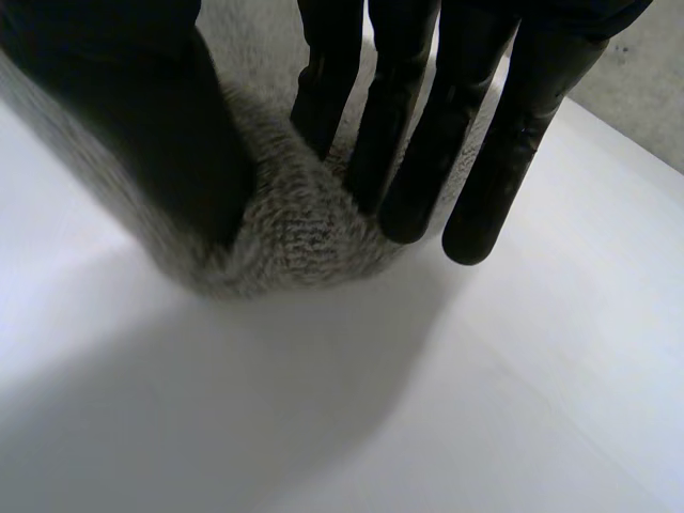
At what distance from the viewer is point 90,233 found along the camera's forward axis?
0.401 ft

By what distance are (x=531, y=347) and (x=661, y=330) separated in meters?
0.105

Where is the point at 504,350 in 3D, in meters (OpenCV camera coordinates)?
(0.064, 0.037, 0.161)

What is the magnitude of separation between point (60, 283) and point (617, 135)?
623 millimetres

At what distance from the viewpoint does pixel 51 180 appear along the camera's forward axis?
0.425ft

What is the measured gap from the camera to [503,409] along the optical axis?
0.140m

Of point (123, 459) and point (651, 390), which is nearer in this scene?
point (123, 459)

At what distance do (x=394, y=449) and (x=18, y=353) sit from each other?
95mm

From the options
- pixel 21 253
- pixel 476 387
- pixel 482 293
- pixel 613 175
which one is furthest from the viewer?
pixel 613 175

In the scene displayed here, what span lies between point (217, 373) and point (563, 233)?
0.226 m

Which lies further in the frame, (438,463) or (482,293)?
(482,293)

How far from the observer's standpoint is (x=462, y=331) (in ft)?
0.519

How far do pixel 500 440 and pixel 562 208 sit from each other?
0.653 ft

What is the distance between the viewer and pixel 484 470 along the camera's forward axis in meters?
0.121

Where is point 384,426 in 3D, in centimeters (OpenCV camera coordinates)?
(1.3, 4.9, 11.8)

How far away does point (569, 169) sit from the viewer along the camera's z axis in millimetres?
343

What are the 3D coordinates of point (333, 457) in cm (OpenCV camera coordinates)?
(-0.1, 5.2, 10.7)

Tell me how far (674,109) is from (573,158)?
269 mm

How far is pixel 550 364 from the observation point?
0.166 metres

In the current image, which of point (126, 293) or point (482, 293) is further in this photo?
point (482, 293)

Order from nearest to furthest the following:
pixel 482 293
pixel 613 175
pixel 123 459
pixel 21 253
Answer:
pixel 123 459 < pixel 21 253 < pixel 482 293 < pixel 613 175

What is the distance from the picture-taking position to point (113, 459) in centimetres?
8.7

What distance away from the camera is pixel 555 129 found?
41.2 cm
